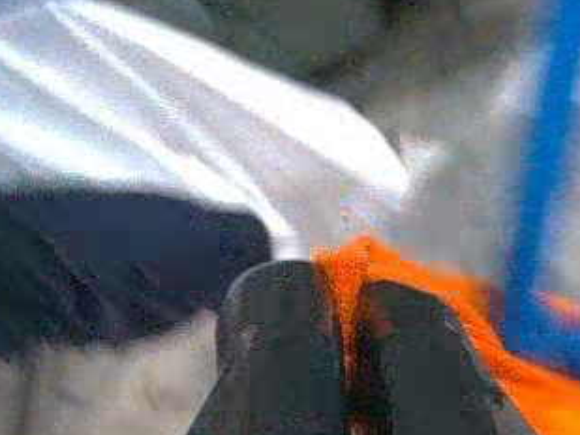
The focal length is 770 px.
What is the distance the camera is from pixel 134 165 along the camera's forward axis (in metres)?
0.777

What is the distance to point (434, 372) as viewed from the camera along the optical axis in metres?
0.071

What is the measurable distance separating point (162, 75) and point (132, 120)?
55 millimetres

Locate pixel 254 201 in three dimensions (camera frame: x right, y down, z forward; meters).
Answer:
(-0.040, -0.017, 0.838)

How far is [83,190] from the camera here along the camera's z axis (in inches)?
27.19

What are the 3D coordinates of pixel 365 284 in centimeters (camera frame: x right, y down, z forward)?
(0.9, 0.8, 9.4)

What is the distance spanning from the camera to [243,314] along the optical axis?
3.25 inches

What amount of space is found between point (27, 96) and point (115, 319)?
0.768 ft

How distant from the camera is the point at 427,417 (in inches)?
2.58

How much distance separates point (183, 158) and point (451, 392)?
29.52 inches

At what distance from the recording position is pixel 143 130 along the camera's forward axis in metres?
0.783

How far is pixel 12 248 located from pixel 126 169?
0.515 feet

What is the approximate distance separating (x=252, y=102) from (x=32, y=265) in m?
0.292

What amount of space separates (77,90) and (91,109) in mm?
22

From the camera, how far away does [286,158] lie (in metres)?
0.841

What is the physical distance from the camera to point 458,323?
0.082 metres

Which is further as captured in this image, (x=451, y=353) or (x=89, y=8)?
(x=89, y=8)

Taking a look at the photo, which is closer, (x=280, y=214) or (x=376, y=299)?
(x=376, y=299)

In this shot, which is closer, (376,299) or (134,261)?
(376,299)

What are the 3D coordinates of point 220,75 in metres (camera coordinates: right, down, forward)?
(-0.074, -0.148, 0.802)

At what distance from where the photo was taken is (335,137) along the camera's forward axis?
0.860m
